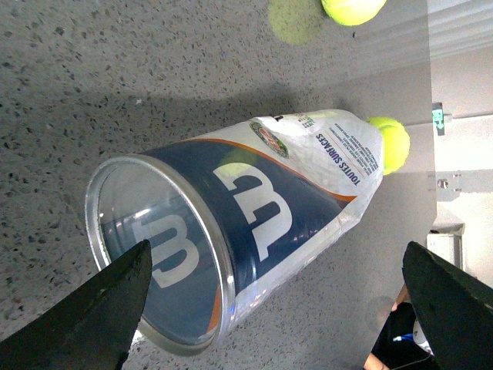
### Which is nearer to the fingertips of the gripper, the yellow tennis ball at <396, 138> or the tennis can?
The tennis can

